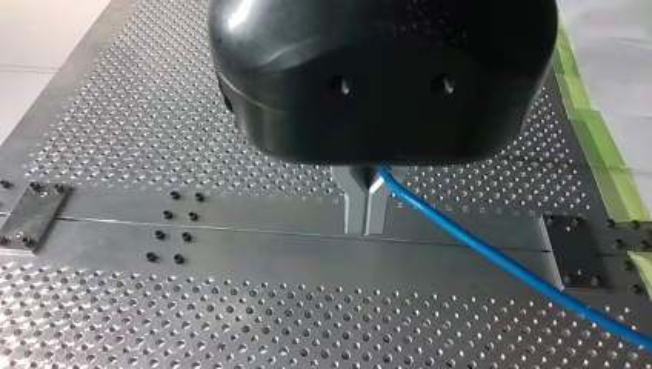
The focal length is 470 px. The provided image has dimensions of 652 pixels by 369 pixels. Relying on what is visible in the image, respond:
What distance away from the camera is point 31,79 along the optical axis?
733 mm

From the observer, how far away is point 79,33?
82.1 cm

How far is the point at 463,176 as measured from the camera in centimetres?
61.0

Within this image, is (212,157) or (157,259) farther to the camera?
(212,157)

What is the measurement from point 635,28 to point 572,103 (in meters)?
0.319

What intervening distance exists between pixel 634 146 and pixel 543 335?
351 millimetres

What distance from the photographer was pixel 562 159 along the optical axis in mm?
634

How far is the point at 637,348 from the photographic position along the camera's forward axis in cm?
46.3

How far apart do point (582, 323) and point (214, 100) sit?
1.824 ft

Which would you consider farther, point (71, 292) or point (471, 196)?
point (471, 196)

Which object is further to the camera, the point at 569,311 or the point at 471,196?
the point at 471,196

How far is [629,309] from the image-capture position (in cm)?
49.2

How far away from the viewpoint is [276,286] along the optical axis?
497 millimetres

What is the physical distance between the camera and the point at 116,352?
0.447 metres

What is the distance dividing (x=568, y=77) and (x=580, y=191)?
0.254m

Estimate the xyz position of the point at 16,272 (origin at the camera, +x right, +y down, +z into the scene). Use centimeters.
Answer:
(-33.7, 7.9, 50.1)

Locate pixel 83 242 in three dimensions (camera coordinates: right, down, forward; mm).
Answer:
(-279, 49, 528)

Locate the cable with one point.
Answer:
[494,254]
